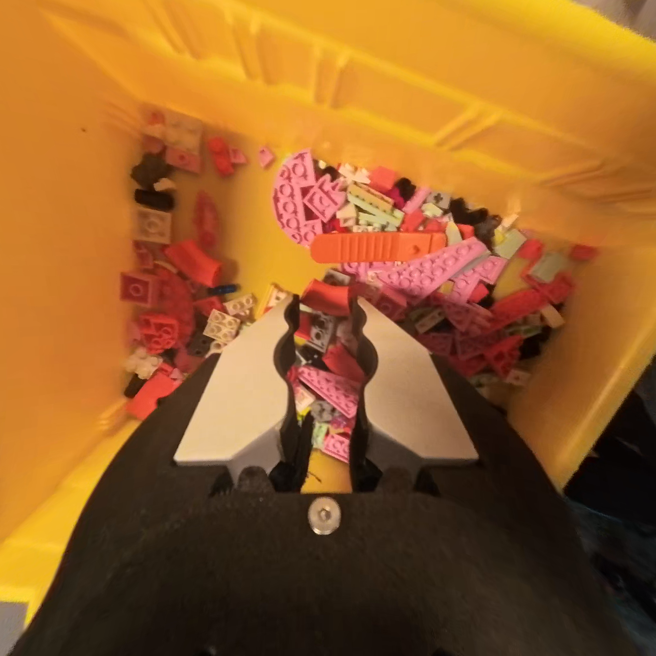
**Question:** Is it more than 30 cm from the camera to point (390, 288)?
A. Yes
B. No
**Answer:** B

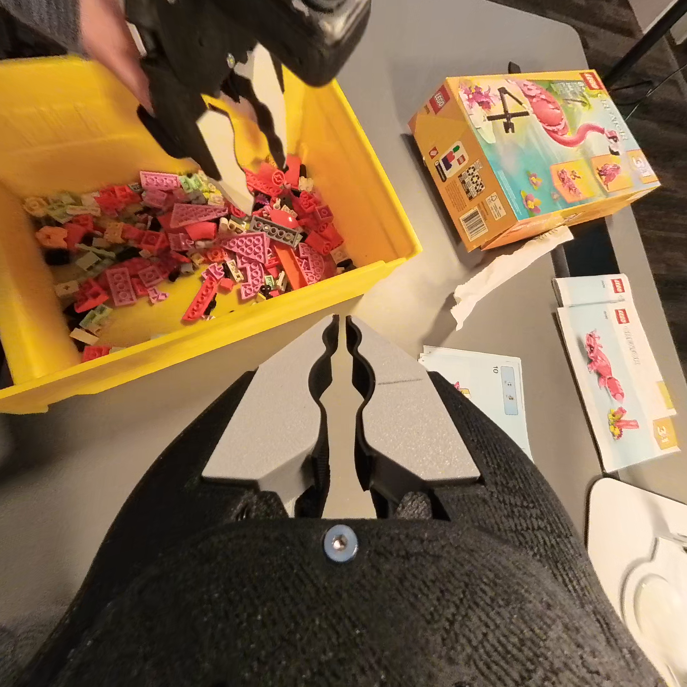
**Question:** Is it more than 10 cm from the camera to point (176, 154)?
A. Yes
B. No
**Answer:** A

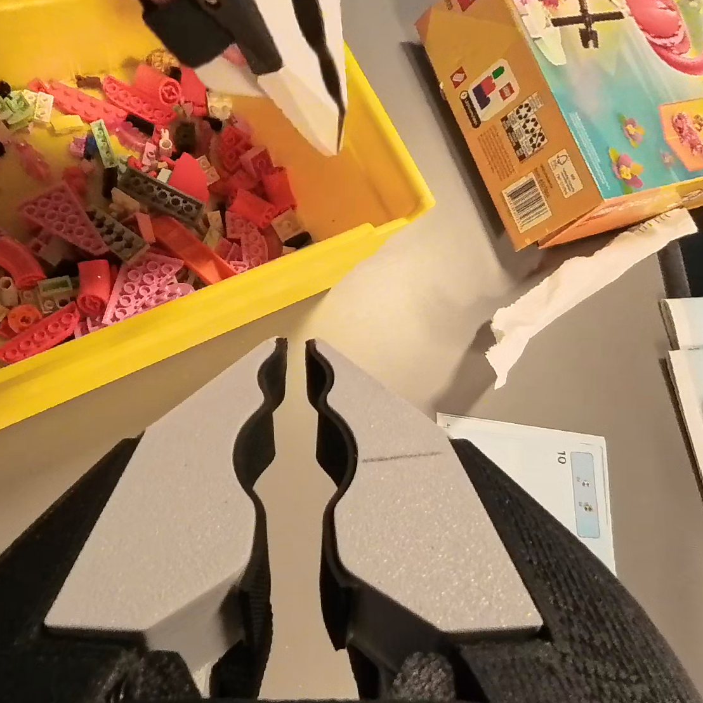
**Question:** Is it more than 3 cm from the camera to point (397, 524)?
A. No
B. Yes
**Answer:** B

